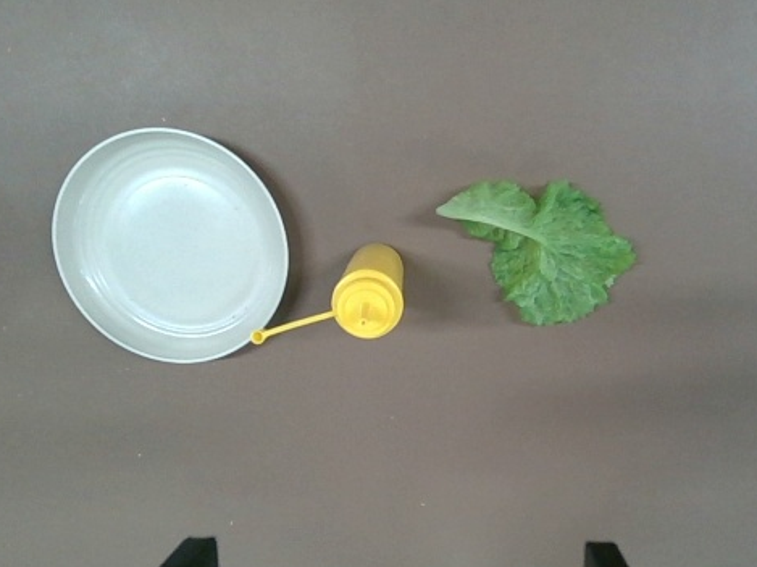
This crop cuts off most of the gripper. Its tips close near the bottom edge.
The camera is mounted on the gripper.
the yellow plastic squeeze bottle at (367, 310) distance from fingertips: 26.0 centimeters
